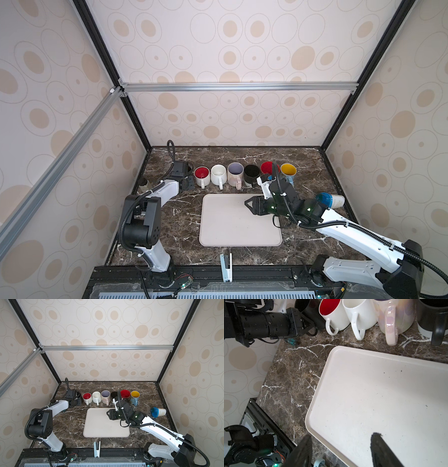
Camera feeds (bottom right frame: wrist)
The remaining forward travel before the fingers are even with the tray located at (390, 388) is 16.4 cm.
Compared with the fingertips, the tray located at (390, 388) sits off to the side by 11.8 cm right.
